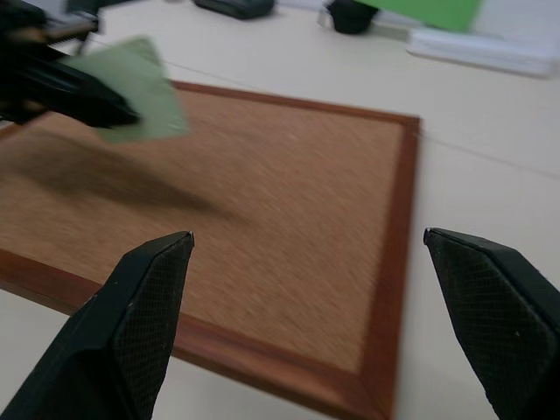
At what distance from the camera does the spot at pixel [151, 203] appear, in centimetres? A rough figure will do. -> 25 centimetres
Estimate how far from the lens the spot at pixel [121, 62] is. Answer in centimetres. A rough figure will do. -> 19 centimetres
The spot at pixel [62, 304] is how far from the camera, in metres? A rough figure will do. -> 0.19 metres
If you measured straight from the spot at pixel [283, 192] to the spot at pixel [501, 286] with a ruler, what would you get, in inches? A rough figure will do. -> 8 inches
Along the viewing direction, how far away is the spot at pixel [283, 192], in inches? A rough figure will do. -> 10 inches
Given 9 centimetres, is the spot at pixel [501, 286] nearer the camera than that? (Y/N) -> Y
